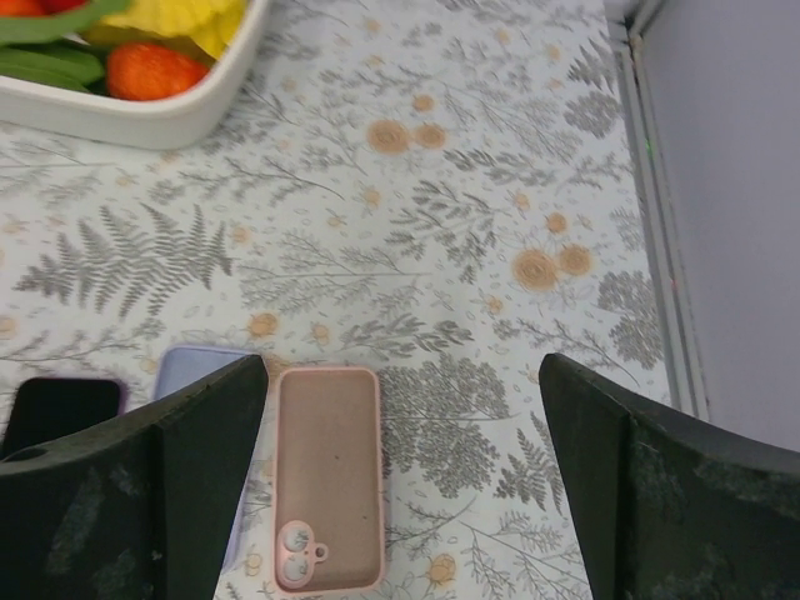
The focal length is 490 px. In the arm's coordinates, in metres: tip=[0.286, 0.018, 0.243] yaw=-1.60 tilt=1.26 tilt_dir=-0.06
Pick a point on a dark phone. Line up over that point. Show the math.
Dark phone: pixel (54, 409)
Going straight down, the gripper lands at: (365, 449)
Gap right in the picture ~ -0.215 m
Gap up in the picture ~ 0.023 m
Picture right, in the arm's axes = (cos(yaw), sin(yaw)) = (cos(-1.60), sin(-1.60)) = (-0.029, -1.000)
Picture up, in the arm's axes = (-sin(yaw), cos(yaw)) = (1.000, -0.029)
Move = gap right * picture right + gap up * picture up = -0.215 * (-0.029, -1.000) + 0.023 * (1.000, -0.029) = (0.029, 0.214) m
Target = tip + move = (0.286, 0.018) + (0.029, 0.214) = (0.315, 0.232) m
Length of the move = sqrt(0.029**2 + 0.214**2) = 0.216 m
Lined up before the move (within 0.02 m)? 0.216 >= 0.02, so no
